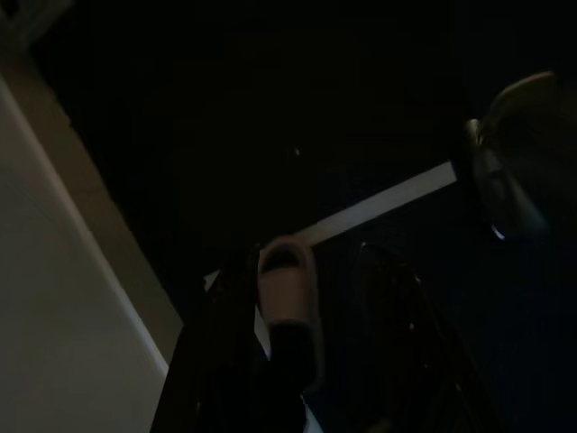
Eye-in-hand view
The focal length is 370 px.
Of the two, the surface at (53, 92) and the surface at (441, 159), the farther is the surface at (53, 92).
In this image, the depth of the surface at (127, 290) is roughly 20.8 in.
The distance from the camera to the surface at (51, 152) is 20.7 in.
